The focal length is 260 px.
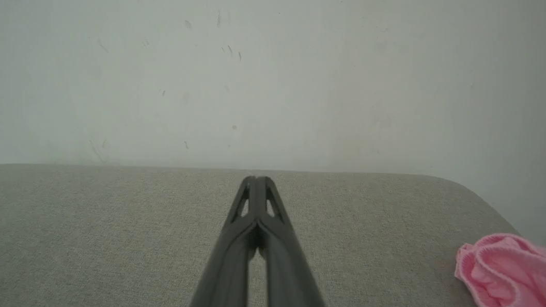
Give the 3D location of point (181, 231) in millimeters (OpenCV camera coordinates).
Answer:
(-115, 99, 313)

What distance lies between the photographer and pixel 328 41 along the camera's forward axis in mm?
460

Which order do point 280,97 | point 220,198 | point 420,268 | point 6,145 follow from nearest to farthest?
point 420,268, point 220,198, point 280,97, point 6,145

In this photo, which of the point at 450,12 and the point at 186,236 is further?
the point at 450,12

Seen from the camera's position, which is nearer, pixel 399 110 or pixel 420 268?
pixel 420 268

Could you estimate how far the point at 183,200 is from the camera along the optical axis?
37.2 centimetres

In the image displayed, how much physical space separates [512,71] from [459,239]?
0.35m

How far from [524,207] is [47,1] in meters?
1.14

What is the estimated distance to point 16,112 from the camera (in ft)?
1.93

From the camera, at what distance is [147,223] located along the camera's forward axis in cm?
32.7

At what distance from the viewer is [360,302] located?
23.9 cm

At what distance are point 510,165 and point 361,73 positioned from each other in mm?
393

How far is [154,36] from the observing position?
1.573ft

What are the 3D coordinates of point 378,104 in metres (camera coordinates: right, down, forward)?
(0.207, -0.096, 0.511)

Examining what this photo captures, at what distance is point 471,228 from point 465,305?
13.4 cm

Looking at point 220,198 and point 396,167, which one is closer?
point 220,198

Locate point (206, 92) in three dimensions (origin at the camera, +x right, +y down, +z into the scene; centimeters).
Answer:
(-14.0, -12.8, 52.8)

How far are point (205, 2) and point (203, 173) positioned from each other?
0.31 m

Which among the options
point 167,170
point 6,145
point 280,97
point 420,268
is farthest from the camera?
point 6,145

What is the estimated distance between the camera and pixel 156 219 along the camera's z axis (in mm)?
334

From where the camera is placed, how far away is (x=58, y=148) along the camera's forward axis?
633 millimetres

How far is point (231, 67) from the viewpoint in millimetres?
498

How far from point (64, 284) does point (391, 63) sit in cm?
57.1
